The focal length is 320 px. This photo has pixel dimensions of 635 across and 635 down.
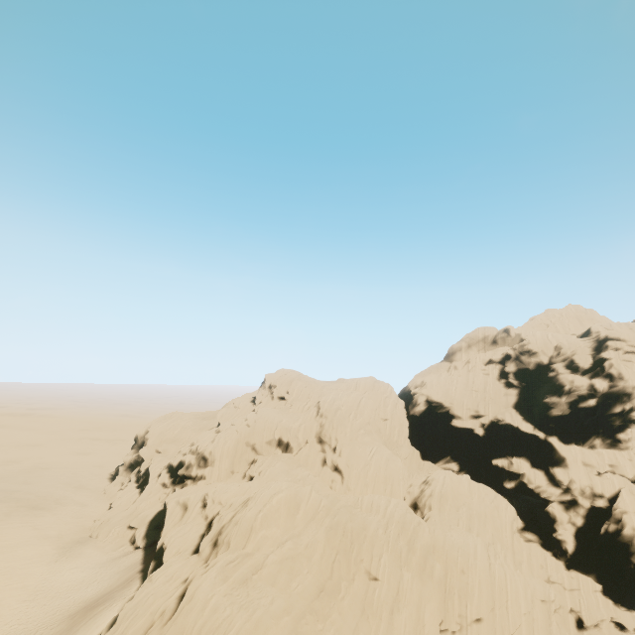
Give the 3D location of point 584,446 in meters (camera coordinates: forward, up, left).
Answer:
(45.94, -18.73, -38.69)

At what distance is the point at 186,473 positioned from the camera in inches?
1964

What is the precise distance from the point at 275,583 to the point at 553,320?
72225 mm

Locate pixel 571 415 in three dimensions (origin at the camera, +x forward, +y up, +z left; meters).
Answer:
(47.16, -14.52, -37.80)

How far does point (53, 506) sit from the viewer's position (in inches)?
2130

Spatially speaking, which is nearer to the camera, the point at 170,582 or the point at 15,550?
the point at 170,582

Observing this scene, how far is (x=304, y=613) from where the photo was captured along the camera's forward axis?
24234 mm

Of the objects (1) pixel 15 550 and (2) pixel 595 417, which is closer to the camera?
(1) pixel 15 550

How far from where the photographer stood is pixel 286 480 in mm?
40562

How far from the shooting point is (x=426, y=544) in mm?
34688

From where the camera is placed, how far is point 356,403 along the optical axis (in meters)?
58.6

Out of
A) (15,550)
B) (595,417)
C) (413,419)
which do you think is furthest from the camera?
(413,419)

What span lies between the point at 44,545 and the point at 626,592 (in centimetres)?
7401

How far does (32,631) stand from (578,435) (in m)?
68.0

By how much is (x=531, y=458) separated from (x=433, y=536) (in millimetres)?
22614

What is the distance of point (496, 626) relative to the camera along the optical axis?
3188 cm

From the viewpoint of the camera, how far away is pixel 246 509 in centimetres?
3073

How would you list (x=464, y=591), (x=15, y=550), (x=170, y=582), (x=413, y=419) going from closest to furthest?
(x=170, y=582), (x=464, y=591), (x=15, y=550), (x=413, y=419)

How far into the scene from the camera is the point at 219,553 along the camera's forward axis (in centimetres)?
2789

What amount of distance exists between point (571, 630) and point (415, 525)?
22.2 m

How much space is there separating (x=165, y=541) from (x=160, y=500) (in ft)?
64.5

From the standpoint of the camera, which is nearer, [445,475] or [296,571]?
[296,571]

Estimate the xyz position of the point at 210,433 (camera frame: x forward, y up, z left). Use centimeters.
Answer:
(5566, -2026, 1870)
